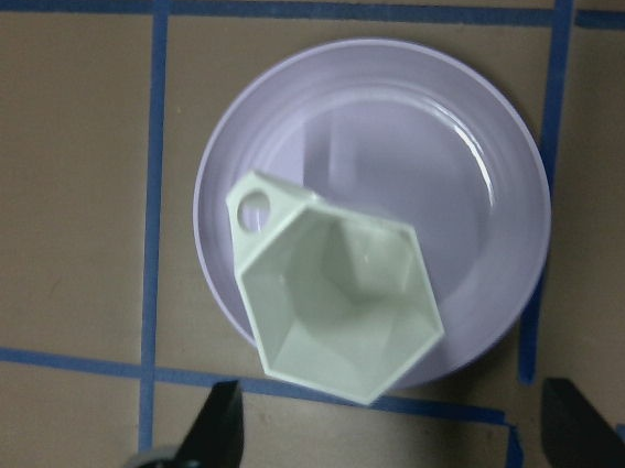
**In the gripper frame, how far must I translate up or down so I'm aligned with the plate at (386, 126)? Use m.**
0.089m up.

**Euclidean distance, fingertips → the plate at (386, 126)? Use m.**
0.170m.

